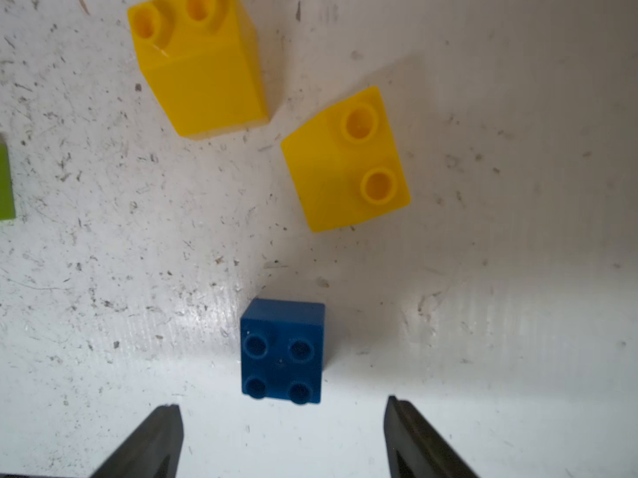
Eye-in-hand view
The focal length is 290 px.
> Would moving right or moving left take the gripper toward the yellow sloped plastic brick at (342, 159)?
right
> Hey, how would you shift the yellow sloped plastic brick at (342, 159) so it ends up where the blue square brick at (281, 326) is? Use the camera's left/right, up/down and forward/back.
left 1.7cm, down 5.1cm, forward 2.4cm
